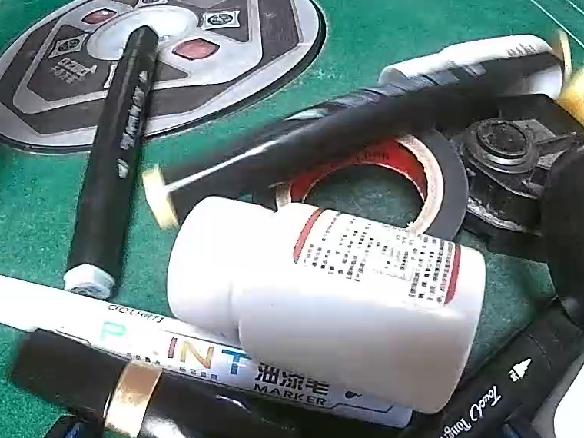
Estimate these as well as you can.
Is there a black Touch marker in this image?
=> yes
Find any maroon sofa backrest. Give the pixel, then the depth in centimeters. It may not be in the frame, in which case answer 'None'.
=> None
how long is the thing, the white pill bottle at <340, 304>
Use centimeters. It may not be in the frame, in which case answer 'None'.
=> About 6.2 centimeters, I think.
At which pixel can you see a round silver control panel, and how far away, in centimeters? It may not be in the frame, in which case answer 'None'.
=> <239, 59>, 20.0 centimeters
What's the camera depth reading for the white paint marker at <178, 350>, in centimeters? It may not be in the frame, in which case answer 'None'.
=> Maybe 10.6 centimeters.
